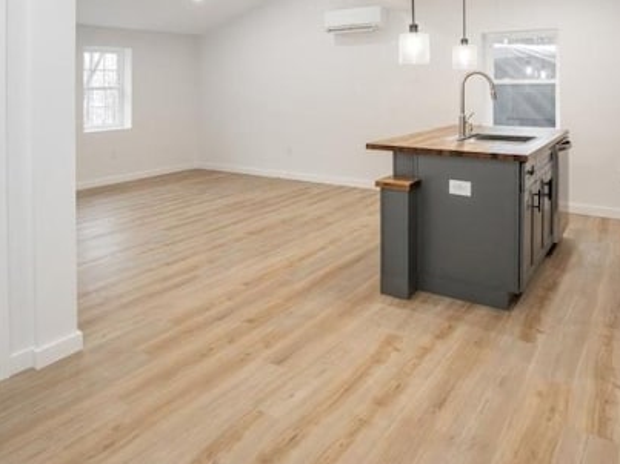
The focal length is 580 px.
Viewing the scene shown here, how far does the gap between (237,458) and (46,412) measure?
34.3 inches

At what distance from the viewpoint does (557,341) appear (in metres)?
3.25

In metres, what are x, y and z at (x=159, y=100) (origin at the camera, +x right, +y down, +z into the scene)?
(-2.34, -2.04, 8.76)

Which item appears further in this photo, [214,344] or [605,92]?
[605,92]

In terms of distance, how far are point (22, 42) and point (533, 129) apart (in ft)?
13.4

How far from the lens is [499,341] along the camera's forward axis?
127 inches

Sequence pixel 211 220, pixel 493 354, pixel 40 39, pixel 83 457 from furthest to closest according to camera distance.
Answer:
1. pixel 211 220
2. pixel 493 354
3. pixel 40 39
4. pixel 83 457

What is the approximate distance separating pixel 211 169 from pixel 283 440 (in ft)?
24.8

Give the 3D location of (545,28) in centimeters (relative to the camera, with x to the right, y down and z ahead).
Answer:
(253, -221, 637)

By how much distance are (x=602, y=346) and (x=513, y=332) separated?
43 cm

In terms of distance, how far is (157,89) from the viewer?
28.6ft

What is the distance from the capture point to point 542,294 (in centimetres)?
396

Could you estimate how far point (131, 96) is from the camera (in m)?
8.35

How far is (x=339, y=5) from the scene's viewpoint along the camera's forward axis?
7.66 m

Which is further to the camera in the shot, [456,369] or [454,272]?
[454,272]

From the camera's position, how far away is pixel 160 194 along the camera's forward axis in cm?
741

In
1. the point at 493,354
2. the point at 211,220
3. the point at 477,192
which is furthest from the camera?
the point at 211,220

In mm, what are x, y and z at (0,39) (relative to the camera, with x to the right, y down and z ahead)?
(-1368, -853, 2434)

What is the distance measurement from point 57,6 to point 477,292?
291cm

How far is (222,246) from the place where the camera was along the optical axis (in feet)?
16.5

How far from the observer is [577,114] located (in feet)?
20.8

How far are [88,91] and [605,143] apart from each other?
6515 mm

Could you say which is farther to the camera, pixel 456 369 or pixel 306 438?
pixel 456 369
